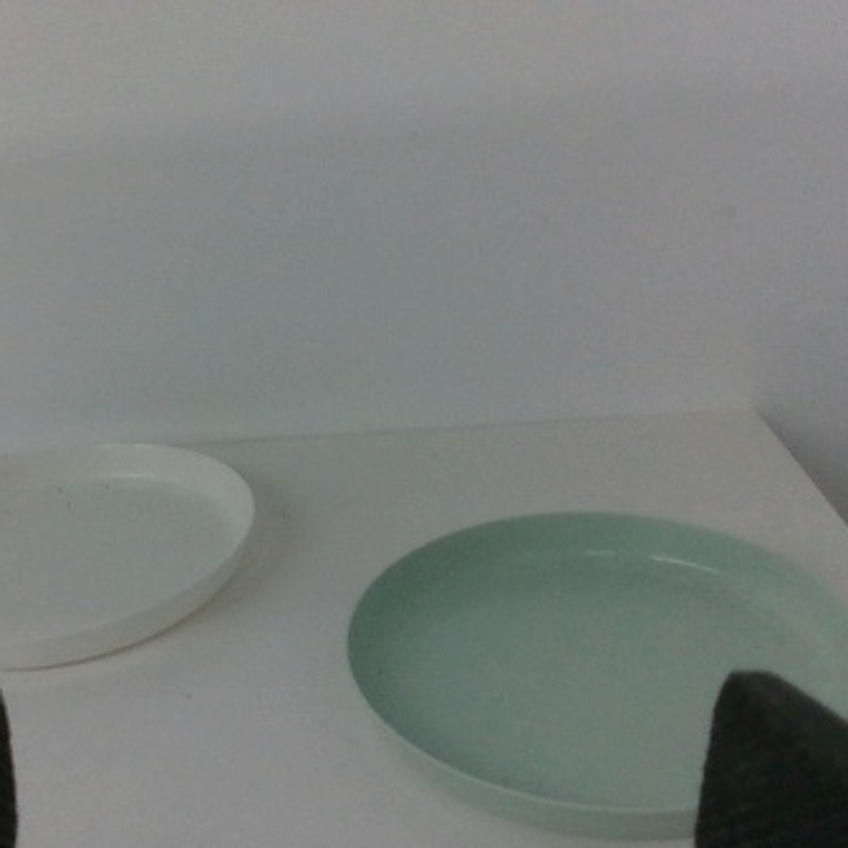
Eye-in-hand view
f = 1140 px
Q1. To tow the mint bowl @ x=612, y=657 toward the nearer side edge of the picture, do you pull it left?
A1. no

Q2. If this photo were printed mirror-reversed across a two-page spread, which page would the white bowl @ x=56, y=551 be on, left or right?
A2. right

